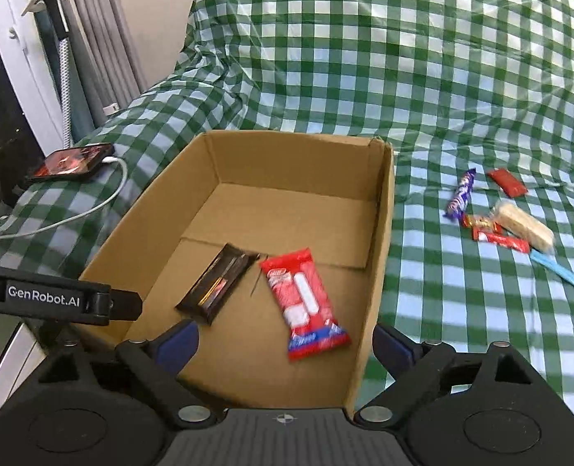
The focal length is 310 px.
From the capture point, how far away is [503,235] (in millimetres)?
383

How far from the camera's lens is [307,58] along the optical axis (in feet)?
1.917

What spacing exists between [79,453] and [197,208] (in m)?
0.432

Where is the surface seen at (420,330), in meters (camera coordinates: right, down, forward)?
(0.148, 0.106, 0.308)

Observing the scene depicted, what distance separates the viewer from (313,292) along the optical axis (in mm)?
323

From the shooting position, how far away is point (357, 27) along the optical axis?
20.42 inches

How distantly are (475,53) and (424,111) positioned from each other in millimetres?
179

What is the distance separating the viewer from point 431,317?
31.8 centimetres

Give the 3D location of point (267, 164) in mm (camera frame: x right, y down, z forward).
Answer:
(-28, -101, 449)

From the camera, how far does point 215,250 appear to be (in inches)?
15.65

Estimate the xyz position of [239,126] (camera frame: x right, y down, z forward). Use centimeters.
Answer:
(-10.0, -22.8, 62.6)

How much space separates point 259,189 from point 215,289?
197 millimetres

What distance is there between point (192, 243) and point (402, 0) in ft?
1.983

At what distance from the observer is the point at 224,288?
335 mm

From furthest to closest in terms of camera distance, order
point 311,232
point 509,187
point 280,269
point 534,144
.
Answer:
point 534,144
point 509,187
point 311,232
point 280,269

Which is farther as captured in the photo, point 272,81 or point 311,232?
point 272,81

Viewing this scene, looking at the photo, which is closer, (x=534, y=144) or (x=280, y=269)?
(x=280, y=269)

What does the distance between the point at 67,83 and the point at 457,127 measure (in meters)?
0.918

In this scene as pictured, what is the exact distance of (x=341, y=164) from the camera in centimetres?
40.6

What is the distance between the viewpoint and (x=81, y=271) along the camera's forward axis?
1.050 feet

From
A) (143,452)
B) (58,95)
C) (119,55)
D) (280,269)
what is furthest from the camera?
(119,55)

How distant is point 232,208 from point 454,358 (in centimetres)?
40.3

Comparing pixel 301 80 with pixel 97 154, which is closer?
pixel 97 154
